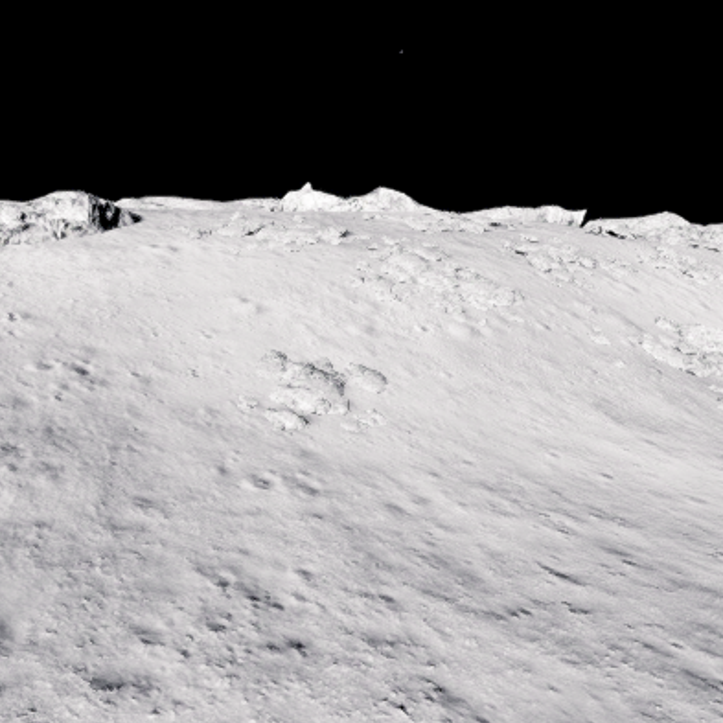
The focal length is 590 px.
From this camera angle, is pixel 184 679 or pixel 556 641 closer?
pixel 184 679

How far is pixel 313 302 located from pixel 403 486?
13.0 metres

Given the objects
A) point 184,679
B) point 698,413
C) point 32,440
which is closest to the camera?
point 184,679

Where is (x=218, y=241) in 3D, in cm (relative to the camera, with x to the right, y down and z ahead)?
(-786, -641, 3271)

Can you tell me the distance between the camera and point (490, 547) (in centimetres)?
1268

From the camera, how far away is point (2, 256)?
28278 millimetres

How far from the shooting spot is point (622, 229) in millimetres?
45689

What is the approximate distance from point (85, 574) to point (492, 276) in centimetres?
2592

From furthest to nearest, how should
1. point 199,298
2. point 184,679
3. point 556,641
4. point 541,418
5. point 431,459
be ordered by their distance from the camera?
point 199,298 > point 541,418 > point 431,459 > point 556,641 > point 184,679

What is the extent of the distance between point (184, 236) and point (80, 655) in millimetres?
28046

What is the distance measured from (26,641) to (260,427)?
8.96 metres

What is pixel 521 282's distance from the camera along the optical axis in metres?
31.6

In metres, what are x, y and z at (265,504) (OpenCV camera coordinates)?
(-2.18, 3.29, 13.10)

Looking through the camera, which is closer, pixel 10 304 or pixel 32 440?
pixel 32 440

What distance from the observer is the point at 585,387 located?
22.6 meters

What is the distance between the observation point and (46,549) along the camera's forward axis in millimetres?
10477

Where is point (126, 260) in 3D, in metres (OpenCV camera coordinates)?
(-11.50, -4.83, 29.06)

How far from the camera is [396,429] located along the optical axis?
58.8 feet

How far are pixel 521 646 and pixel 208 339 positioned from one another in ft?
52.0

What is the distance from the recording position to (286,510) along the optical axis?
13023 mm

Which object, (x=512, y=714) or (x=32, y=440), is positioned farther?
(x=32, y=440)

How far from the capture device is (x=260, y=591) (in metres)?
10.2

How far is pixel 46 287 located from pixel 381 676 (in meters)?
22.5
